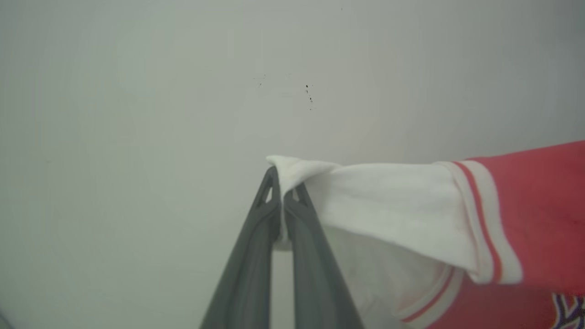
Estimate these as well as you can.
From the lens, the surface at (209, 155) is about 16.5 inches away.
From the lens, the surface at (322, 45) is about 17.2 inches away.
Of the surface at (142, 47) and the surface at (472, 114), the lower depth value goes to the surface at (142, 47).
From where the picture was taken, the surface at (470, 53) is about 18.1 inches away.
